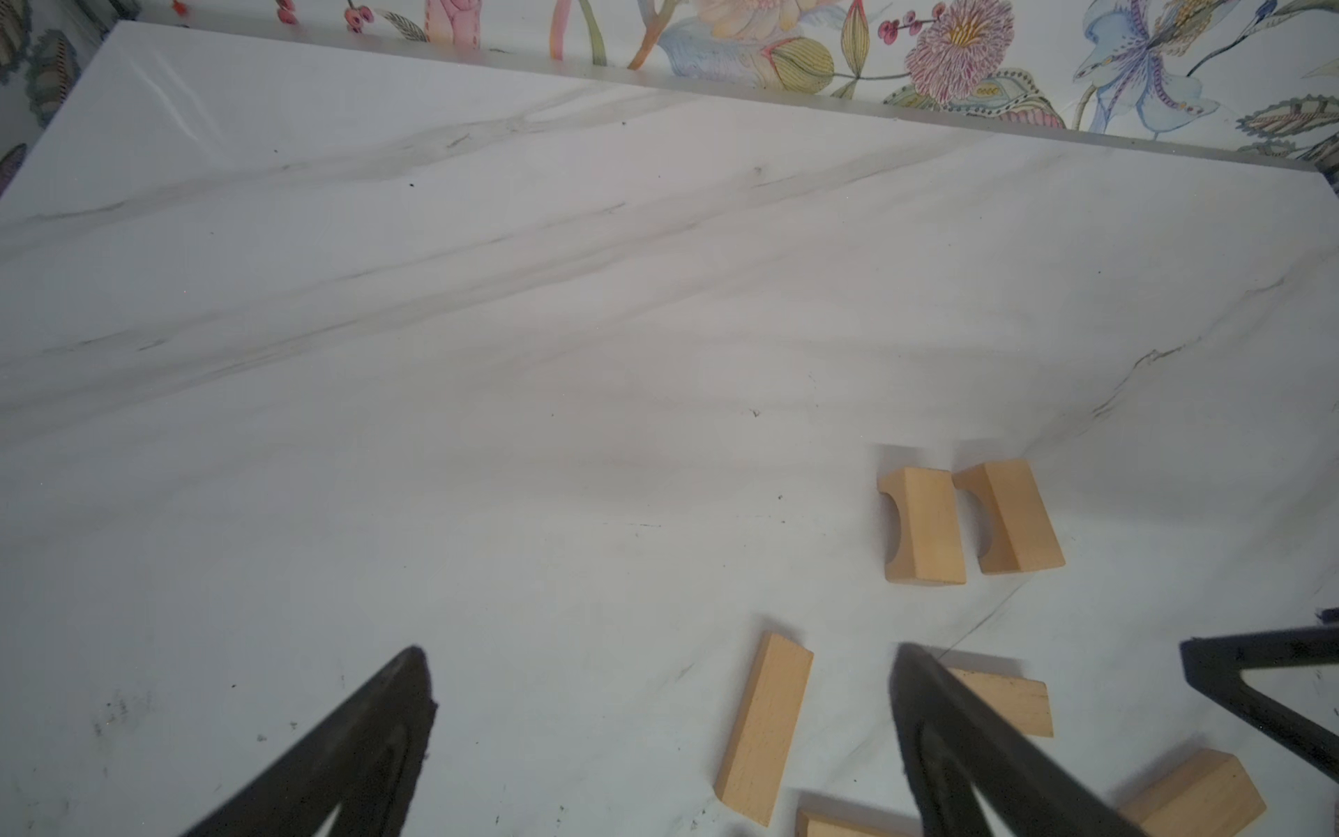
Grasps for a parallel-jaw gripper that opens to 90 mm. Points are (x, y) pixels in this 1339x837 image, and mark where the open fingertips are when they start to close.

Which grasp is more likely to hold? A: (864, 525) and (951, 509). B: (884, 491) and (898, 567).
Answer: A

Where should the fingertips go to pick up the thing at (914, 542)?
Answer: [[869, 465], [954, 601]]

